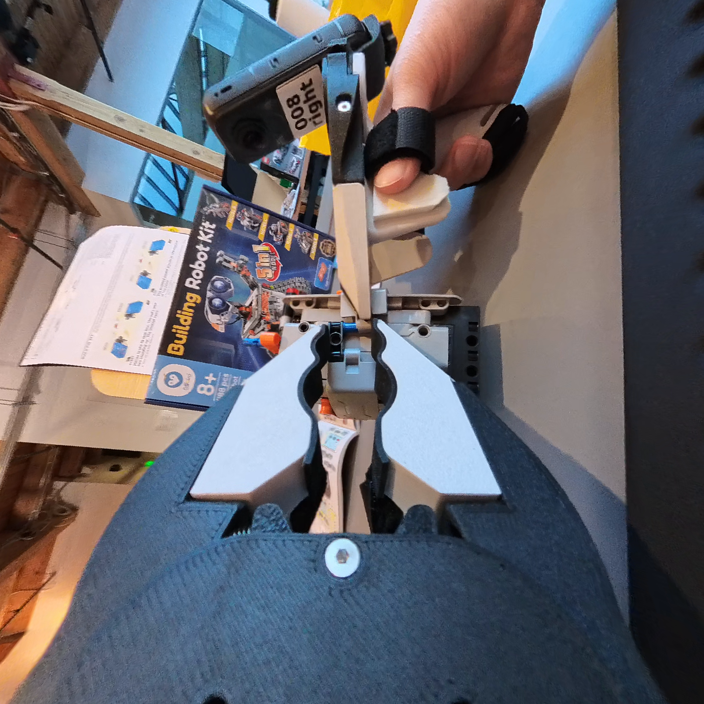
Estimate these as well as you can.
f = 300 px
- Which is closest to the camera between the surface at 85,341 and the surface at 442,559?
- The surface at 442,559.
- Determine the additional camera distance of the surface at 43,473 over the surface at 582,131. Measure in millimeters.
- 4622 millimeters.
- Need to know the nearer one: the surface at 465,375 or the surface at 459,292.
- The surface at 465,375.
- How far is the surface at 43,473 to the surface at 474,154 (millimeters)?
- 7139 millimeters.
- More than 100 millimeters between the camera and the surface at 474,154? Return a boolean.
- True
- Find the distance between the surface at 582,131 and the surface at 465,375. Measure in millimeters.
- 131 millimeters.
